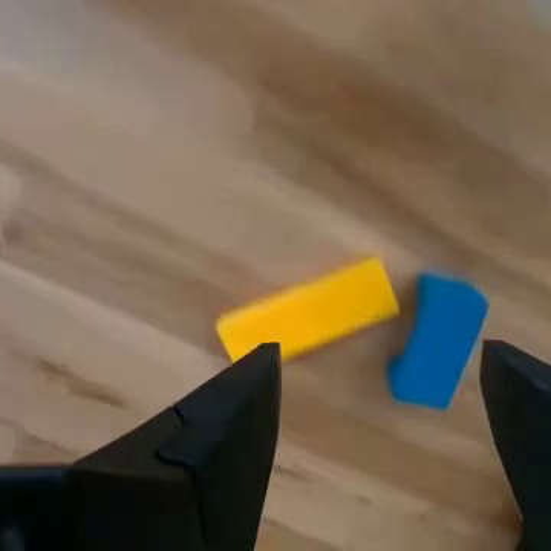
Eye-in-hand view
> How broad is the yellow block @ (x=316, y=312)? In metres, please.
0.032 metres.
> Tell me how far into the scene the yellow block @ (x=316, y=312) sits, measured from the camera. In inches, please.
9.9 inches.
